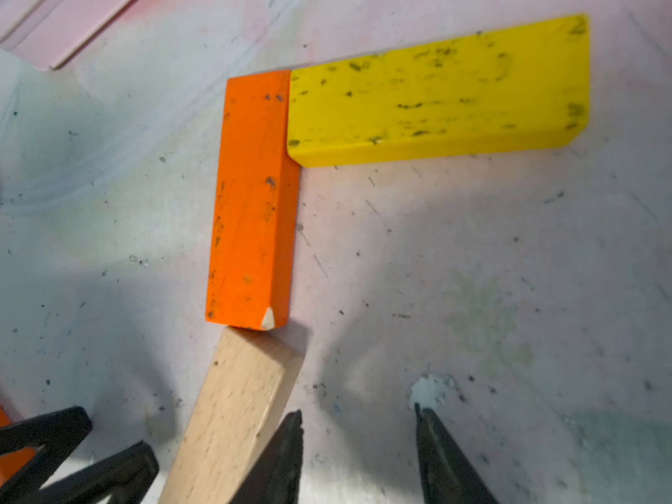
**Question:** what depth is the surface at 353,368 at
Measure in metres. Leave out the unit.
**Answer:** 0.103

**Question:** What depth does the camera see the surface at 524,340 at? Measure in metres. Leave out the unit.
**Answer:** 0.084

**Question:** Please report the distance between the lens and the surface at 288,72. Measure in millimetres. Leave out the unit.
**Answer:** 105

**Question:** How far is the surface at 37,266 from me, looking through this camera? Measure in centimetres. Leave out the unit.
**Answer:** 17.8

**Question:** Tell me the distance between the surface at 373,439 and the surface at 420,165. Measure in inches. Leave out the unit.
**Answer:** 3.6

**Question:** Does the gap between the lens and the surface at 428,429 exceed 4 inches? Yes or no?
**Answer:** No

